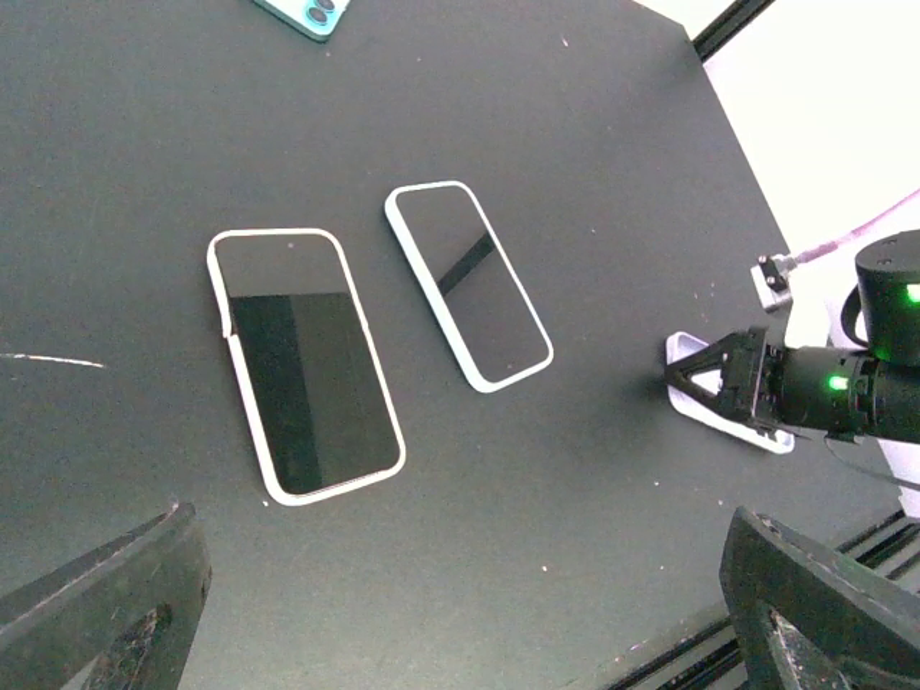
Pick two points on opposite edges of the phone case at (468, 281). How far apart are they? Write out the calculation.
Physical span ≈ 15.3 cm
Edge pixels: (420, 184), (518, 380)
Span in the image = √((518 - 420)² + (380 - 184)²) = 219 px
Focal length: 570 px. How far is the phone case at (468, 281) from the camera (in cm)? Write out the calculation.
Depth = focal length · physical span / span in the image = 570 · 15.3 / 219 = 39.8 cm
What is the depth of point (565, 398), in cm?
40.7
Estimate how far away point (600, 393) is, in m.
0.428
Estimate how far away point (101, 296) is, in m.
0.268
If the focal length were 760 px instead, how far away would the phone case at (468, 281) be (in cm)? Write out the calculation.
Depth = focal length · physical span / span in the image = 760 · 15.3 / 219 = 53.1 cm
